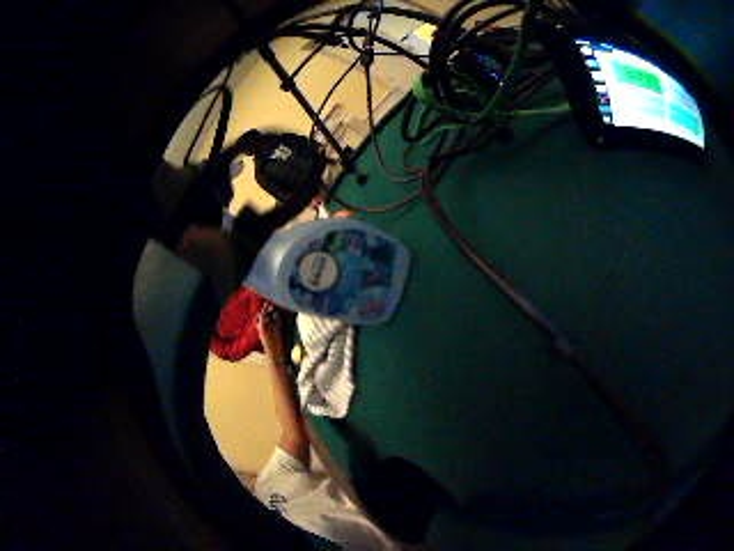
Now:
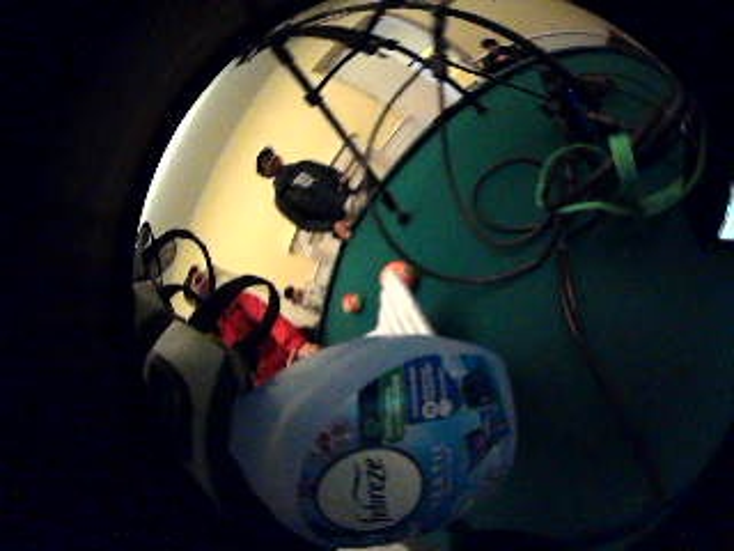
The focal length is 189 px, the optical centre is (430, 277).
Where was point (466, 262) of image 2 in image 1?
[391, 201]
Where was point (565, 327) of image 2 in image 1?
[441, 232]
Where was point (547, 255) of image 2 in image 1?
[436, 181]
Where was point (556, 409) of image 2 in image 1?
[430, 307]
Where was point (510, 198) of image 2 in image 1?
[429, 148]
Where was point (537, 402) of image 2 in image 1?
[417, 301]
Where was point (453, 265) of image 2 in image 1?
[382, 205]
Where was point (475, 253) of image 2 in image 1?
[397, 193]
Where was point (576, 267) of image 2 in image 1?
[457, 186]
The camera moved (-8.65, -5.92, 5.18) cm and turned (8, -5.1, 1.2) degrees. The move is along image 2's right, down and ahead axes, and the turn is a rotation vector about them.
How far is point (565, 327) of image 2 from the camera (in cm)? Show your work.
In image 1: (441, 232)
Lens distortion: too large to triangulate
Depth ≈ 12.6 cm
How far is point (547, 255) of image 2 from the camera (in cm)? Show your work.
In image 1: (436, 181)
Lens distortion: too large to triangulate
Depth ≈ 15.3 cm
